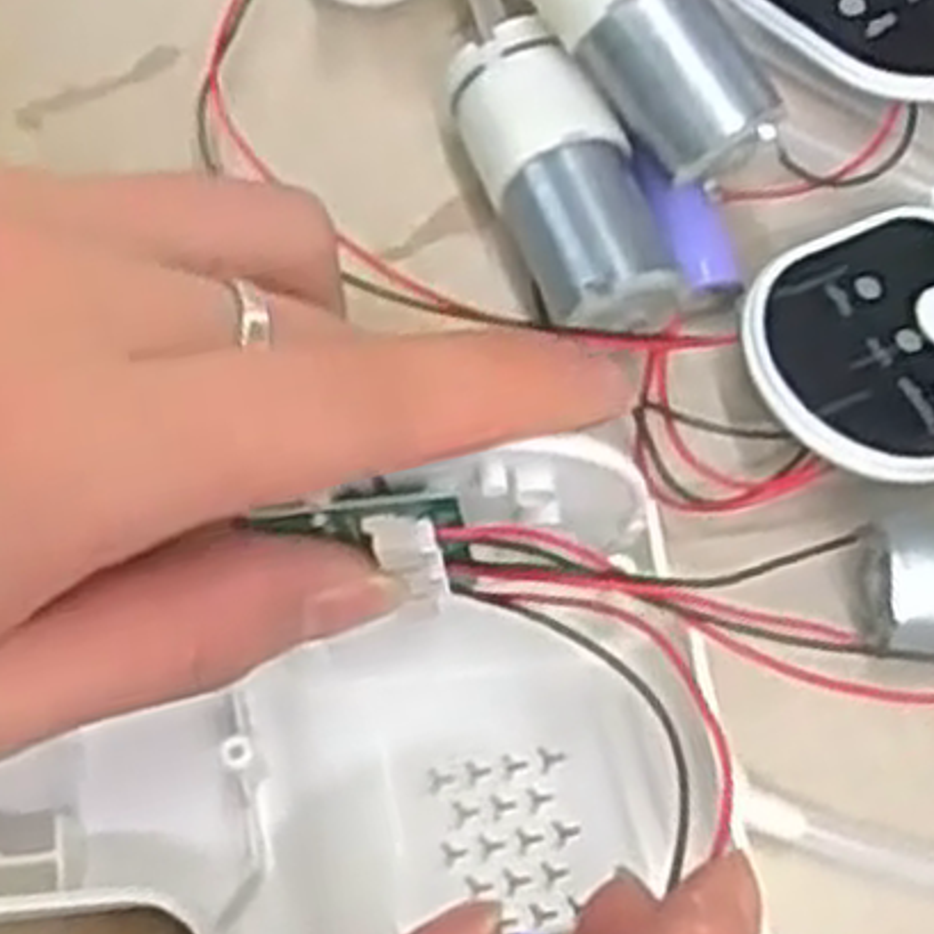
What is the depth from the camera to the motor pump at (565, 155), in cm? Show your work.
Edges: (499, 25), (658, 328)
Real span parallel to the image plane: about 6.1 cm
Span in pixels = sqrt((658 - 499)^2 + (328 - 25)^2) = 342 px
Focal length: about 1720 px
Distance from the camera = focal length * real span / span in pixels = 1720 * 6.1 / 342 = 30.7 cm
